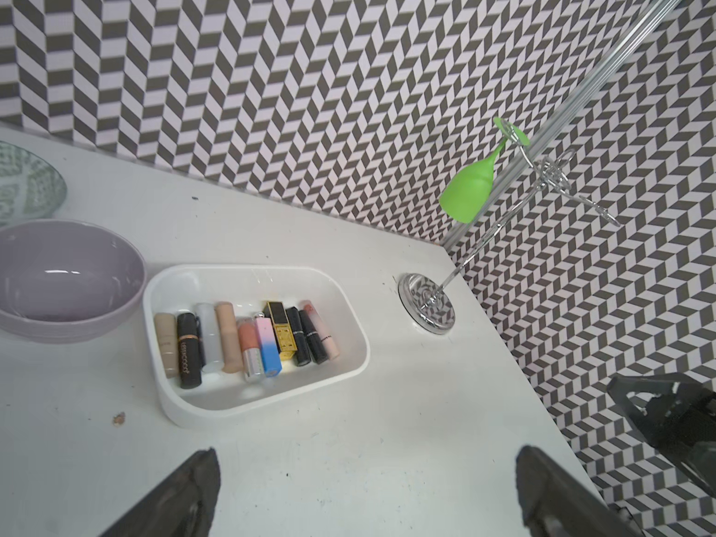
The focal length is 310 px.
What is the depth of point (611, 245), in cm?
69.1
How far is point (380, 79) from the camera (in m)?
0.566
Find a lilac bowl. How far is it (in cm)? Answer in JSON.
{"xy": [54, 277], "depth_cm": 32.1}
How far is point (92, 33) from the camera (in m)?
0.391
